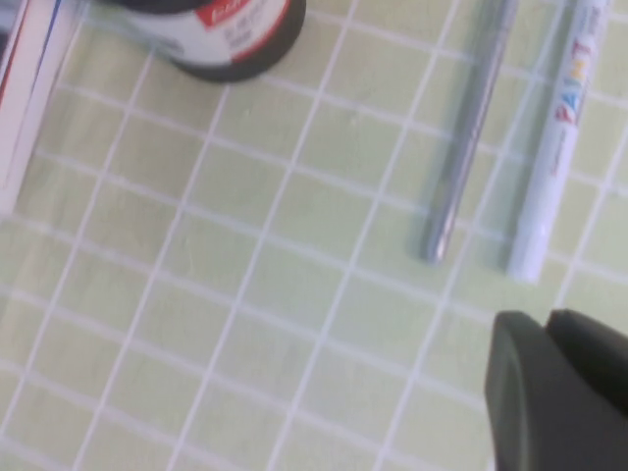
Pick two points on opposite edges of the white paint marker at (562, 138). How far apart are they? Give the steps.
True size ≈ 1.4 cm
Opposite edges: (543, 134), (575, 142)
Size in pixels = sqrt((575 - 543)^2 + (142 - 134)^2) = 33 px
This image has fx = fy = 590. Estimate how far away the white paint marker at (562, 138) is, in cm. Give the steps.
Depth = focal length * true size / size in pixels = 590 * 1.4 / 33 = 25.0 cm
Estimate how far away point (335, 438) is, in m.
0.293
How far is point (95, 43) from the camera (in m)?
0.335
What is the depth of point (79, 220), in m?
0.329
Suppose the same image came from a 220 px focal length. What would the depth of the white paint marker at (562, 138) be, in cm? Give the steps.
Depth = focal length * true size / size in pixels = 220 * 1.4 / 33 = 9.3 cm
